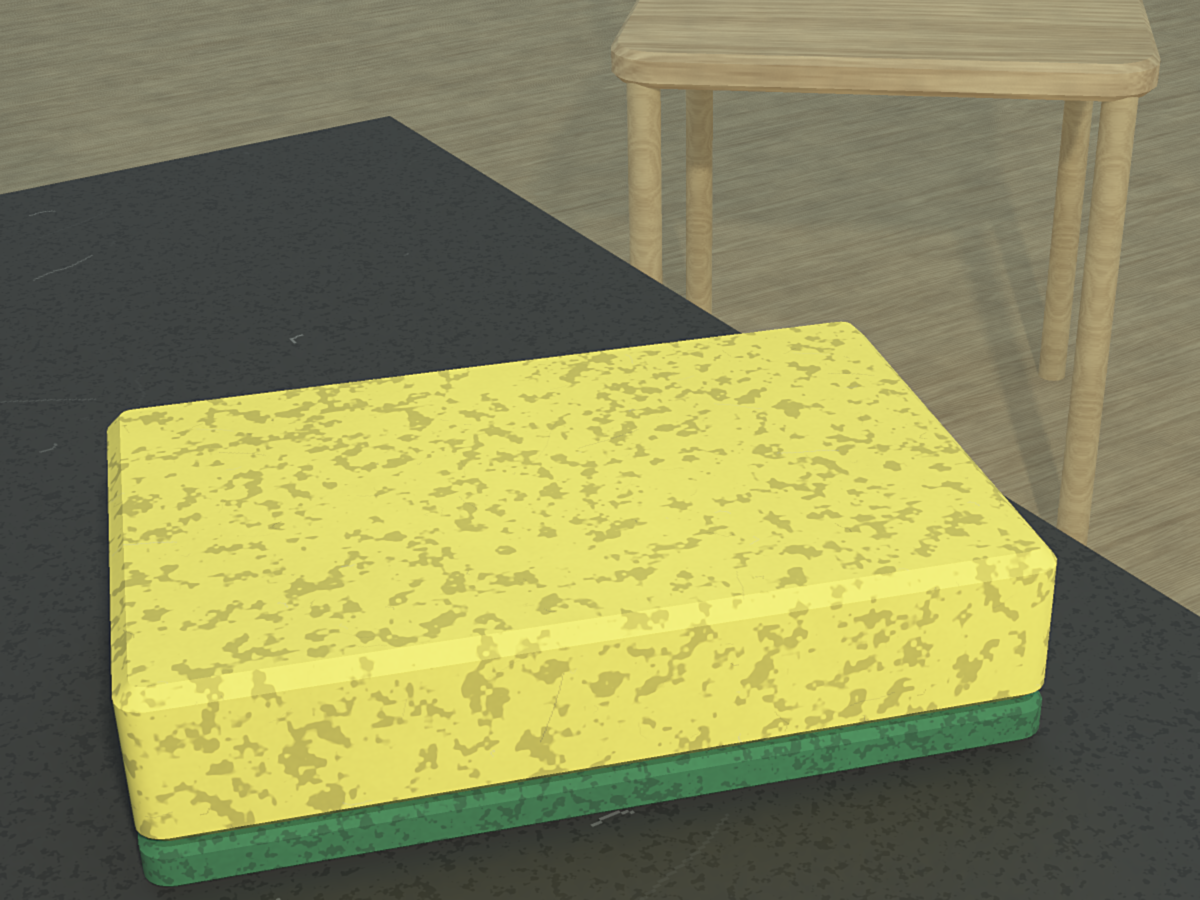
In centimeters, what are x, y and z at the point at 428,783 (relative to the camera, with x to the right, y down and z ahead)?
(-2.0, 3.9, 22.1)

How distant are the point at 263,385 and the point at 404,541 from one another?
111 millimetres

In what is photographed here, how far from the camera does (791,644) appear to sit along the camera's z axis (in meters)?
0.22

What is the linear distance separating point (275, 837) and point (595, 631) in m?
0.04

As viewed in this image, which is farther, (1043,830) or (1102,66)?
(1102,66)

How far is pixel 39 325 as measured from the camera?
0.36m

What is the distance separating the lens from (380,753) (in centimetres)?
21.7

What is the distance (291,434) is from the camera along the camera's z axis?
10.24 inches

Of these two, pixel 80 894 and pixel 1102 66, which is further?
pixel 1102 66

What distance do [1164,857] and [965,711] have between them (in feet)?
0.10

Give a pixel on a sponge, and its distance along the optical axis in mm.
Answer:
(550, 596), 222 mm

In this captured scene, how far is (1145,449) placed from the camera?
186.9 cm

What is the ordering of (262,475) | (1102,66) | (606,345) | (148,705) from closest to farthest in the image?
(148,705) → (262,475) → (606,345) → (1102,66)

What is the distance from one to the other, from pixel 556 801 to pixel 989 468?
1661 millimetres

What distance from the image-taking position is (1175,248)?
2.32 meters

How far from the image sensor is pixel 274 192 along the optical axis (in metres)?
0.42

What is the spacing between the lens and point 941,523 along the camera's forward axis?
23.5 cm

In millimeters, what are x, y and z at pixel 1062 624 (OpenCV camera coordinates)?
(65, 24, 264)
